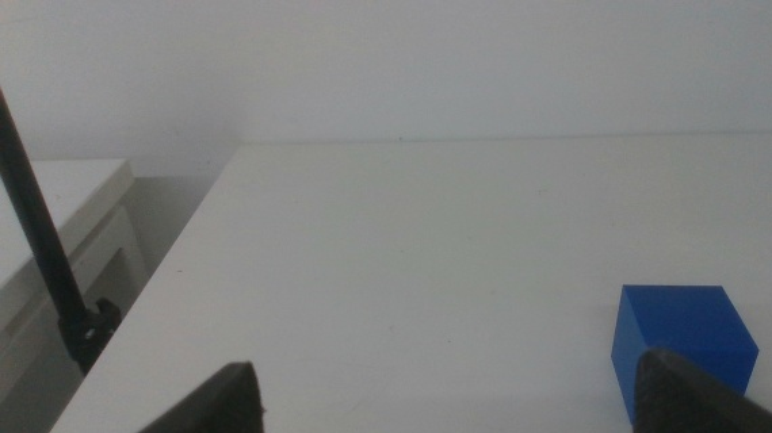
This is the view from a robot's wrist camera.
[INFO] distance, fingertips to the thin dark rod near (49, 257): 41.0 cm.
